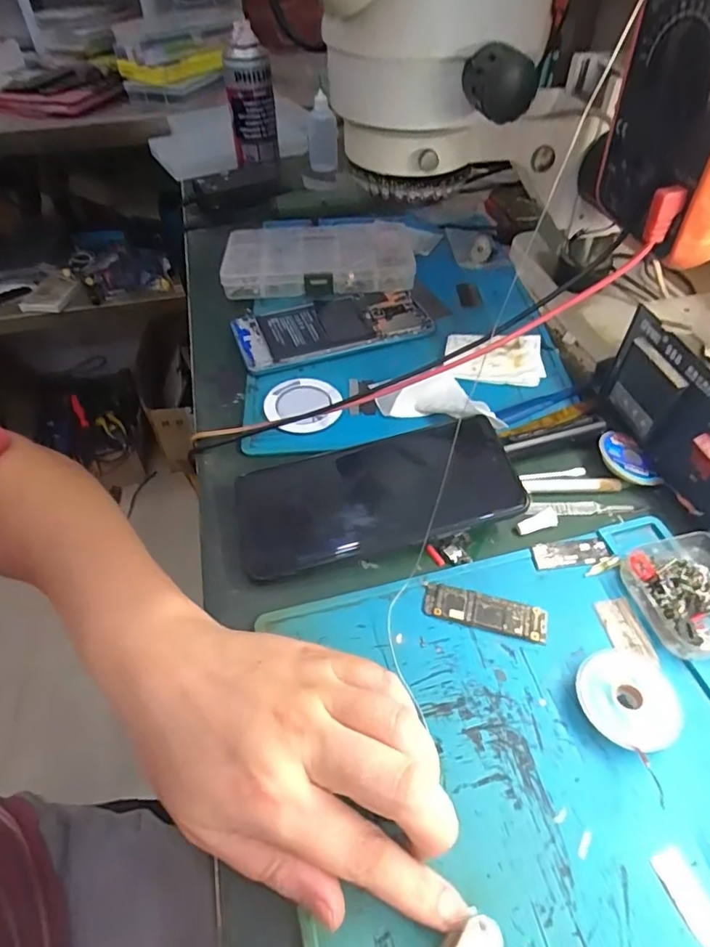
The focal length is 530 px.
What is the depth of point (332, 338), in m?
0.445
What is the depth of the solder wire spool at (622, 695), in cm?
25.2
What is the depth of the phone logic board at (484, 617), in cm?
28.6
